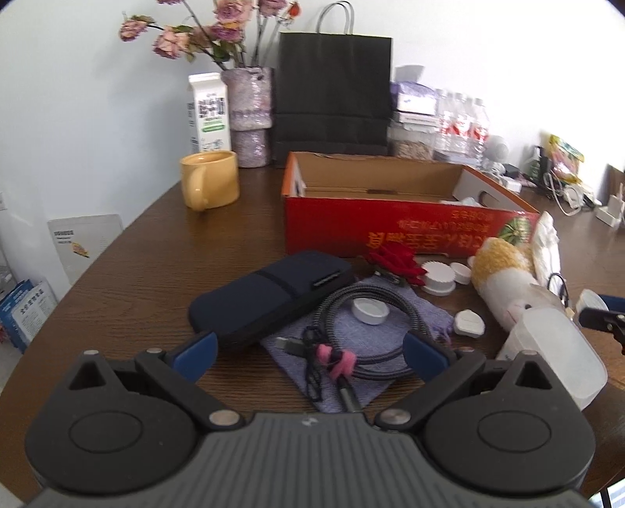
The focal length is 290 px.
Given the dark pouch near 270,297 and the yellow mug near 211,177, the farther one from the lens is the yellow mug.
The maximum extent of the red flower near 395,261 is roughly 5 cm.
